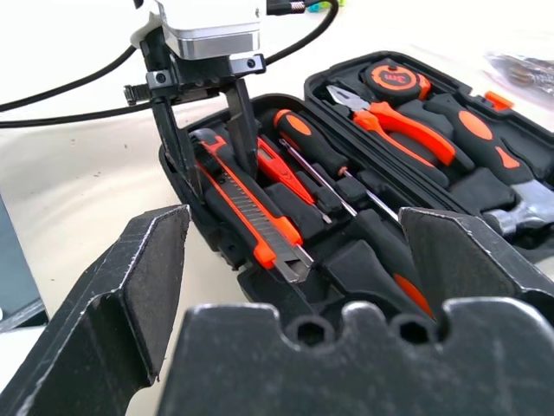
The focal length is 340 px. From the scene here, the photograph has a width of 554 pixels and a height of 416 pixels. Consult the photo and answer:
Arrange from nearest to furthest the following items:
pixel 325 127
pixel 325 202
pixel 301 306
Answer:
1. pixel 301 306
2. pixel 325 202
3. pixel 325 127

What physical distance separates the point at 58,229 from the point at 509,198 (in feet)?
1.086

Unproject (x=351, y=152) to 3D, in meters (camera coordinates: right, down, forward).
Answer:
(0.062, -0.041, 0.277)

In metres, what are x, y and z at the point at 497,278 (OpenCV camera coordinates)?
(0.041, 0.014, 0.062)

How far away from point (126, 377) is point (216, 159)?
20.0cm

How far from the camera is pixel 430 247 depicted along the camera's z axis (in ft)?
0.285

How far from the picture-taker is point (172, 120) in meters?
0.222

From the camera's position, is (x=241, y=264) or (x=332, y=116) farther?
(x=332, y=116)

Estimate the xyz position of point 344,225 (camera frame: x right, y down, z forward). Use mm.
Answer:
(50, 15, 241)

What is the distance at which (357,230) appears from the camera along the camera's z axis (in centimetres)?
23.3

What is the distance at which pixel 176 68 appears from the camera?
0.202m

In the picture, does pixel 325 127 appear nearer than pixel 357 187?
No

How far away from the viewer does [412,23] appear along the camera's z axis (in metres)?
0.458

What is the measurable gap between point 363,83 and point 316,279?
21.5 cm

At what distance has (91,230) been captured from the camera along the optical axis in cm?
25.3

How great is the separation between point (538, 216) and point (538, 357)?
25.2 cm

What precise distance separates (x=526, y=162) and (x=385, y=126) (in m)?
0.114

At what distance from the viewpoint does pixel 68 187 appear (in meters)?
0.279

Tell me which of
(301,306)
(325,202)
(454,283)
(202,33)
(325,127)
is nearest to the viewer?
(454,283)

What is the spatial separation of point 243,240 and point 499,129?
24.9 centimetres

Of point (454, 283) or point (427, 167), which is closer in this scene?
point (454, 283)

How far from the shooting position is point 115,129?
1.061ft

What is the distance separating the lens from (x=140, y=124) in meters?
0.329
